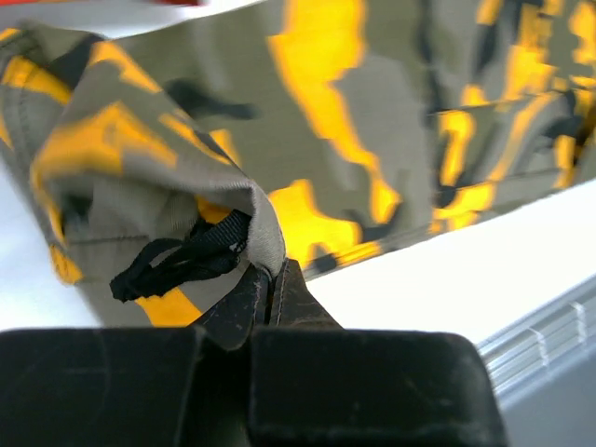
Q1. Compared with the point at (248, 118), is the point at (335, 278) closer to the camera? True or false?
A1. false

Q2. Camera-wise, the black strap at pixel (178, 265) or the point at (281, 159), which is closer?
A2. the black strap at pixel (178, 265)

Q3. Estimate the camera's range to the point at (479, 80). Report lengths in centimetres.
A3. 32.3 cm

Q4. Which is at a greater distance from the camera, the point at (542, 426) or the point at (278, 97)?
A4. the point at (542, 426)

